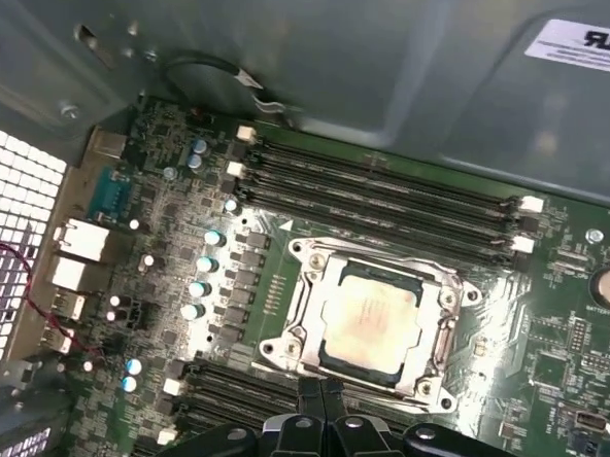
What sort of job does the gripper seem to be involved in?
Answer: Working on computer hardware
Guess how far the green motherboard seen at (553, 358) is from the lens. Answer in a sentence.
Answer: Its depth is about 8.1 inches.
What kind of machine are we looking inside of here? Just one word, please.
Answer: Computer
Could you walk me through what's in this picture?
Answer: This is a view into an open metal case holding a green circuit board. A square processor sits in a silver metal frame, with rows of long dark memory slots on either side of it. Small capacitors and connectors cover the left of the board, and a dark gripper pokes in from the bottom.
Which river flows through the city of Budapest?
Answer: The Danube
Please estimate how far the cpu seen at (371, 319) lies from the green motherboard seen at (553, 358). Answer in a sentence.
Answer: It's about 3.7 inches.
What's the camera depth reading for the cpu seen at (371, 319)? Tell me briefly.
Answer: Maybe 8.1 inches.
